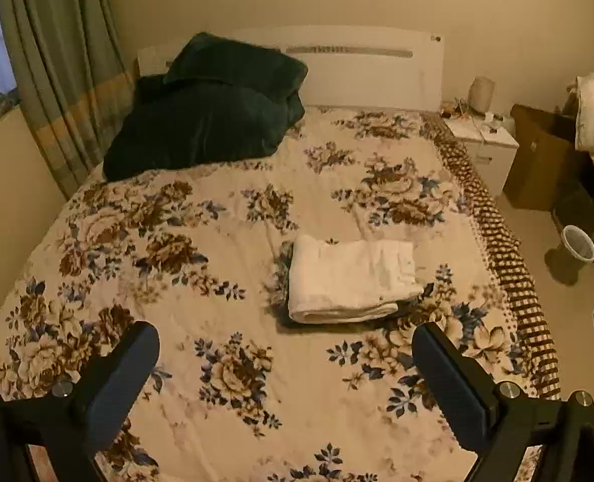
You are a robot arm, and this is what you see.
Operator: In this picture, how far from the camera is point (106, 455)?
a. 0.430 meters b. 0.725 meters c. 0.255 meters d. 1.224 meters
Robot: a.
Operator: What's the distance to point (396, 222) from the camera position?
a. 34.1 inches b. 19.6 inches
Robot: a.
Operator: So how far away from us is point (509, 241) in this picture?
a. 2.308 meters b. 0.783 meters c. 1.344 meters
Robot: b.
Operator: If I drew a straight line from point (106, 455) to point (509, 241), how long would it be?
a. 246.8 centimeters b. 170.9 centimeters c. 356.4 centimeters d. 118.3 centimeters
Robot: d.
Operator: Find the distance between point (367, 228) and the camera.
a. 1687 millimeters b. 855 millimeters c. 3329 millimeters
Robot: b.
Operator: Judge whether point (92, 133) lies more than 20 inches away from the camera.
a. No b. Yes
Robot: b.
